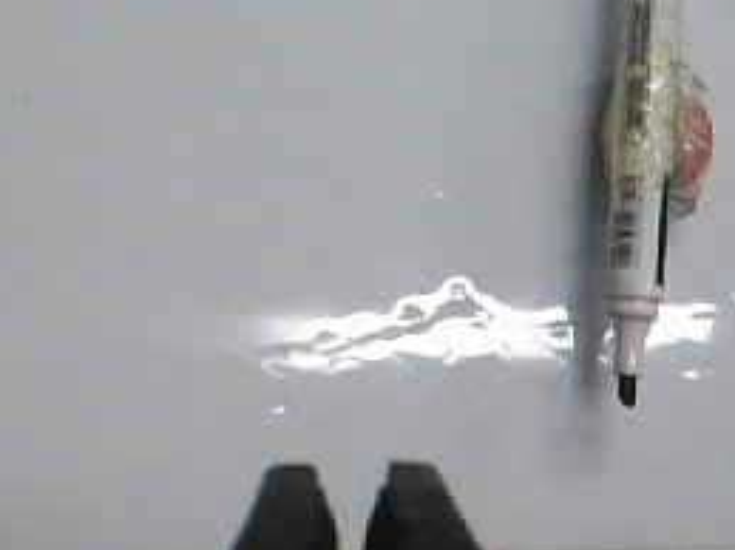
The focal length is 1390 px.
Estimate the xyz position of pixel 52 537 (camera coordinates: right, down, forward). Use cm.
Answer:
(-7.7, 6.4, 34.8)

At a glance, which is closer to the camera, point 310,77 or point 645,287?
point 645,287

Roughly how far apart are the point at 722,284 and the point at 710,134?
0.040 m

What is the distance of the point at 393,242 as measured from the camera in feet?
1.197

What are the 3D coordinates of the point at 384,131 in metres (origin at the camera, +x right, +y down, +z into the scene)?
(0.005, -0.038, 0.368)

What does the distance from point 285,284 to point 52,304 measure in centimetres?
5.9

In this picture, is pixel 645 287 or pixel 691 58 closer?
pixel 645 287

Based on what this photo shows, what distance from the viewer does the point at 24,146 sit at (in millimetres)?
359

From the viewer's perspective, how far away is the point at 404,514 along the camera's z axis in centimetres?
10.4

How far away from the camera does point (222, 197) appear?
36.2 centimetres

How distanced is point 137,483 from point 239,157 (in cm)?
8.6

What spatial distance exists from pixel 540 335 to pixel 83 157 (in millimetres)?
127

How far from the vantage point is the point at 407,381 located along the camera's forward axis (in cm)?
36.1

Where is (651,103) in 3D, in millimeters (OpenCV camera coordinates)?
(72, -43, 351)

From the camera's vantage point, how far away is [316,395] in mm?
358

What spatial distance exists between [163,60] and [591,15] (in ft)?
0.383

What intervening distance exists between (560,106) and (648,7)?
3.6 centimetres

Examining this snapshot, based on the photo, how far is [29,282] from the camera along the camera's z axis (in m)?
0.354

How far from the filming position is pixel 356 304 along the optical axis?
362 mm

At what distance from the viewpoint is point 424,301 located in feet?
1.194

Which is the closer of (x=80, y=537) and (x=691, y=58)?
(x=80, y=537)
